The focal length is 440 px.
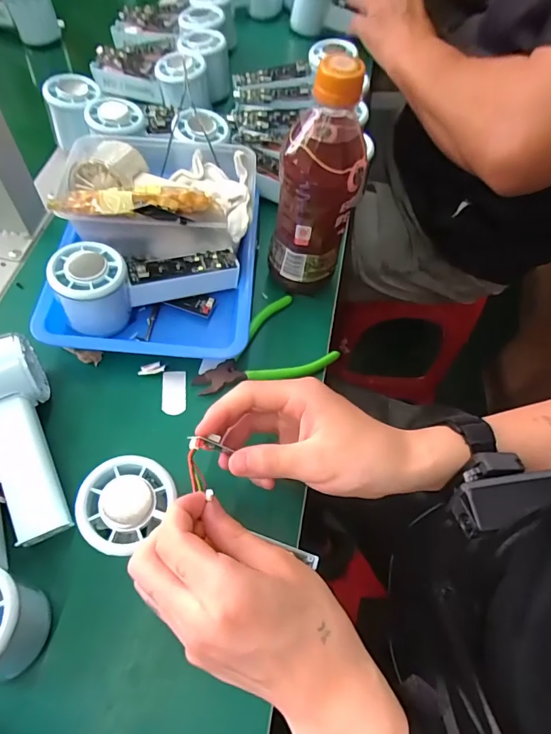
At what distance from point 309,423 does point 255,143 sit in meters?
0.338

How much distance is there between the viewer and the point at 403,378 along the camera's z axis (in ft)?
3.463

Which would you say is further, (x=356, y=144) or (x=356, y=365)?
(x=356, y=365)

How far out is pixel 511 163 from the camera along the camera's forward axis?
0.409 meters

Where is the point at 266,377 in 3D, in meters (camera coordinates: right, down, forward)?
(-0.008, 0.009, 0.362)

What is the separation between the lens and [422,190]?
64.3 cm

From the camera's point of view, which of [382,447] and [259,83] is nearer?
[382,447]

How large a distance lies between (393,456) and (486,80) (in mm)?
373

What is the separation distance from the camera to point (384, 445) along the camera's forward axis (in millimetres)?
280

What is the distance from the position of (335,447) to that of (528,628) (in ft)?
0.635

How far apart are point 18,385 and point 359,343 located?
0.750 metres

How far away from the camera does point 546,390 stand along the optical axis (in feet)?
3.426

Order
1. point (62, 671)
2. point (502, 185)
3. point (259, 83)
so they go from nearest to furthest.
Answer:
point (62, 671)
point (502, 185)
point (259, 83)

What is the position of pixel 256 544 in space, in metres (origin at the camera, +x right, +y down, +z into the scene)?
(-0.011, 0.099, 0.239)

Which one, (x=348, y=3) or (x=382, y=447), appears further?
(x=348, y=3)

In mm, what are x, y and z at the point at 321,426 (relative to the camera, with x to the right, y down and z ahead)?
(29, 38, 274)

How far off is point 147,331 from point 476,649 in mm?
351

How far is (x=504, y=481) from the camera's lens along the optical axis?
0.894 feet

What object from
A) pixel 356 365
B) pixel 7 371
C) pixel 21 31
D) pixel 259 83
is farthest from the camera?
pixel 356 365

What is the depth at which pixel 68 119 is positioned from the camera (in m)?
0.452

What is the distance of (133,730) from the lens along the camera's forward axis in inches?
9.73

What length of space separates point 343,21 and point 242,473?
2.217 feet

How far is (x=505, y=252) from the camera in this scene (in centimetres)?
65.7
